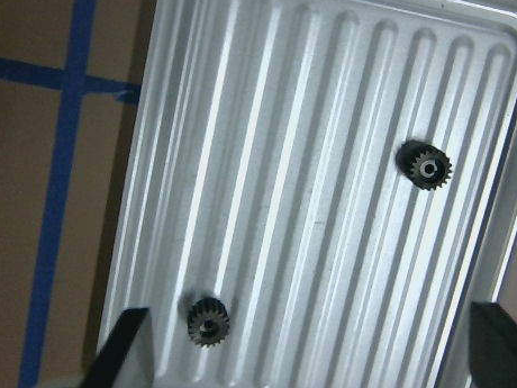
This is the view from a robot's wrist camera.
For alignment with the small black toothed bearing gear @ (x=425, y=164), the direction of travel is right.
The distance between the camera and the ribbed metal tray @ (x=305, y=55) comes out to 25.5 centimetres.
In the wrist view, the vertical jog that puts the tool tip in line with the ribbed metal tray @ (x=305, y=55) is 8.2 centimetres up.
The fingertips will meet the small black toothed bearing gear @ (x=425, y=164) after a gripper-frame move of 6.6 centimetres right, 2.8 centimetres up and 10.6 centimetres forward.
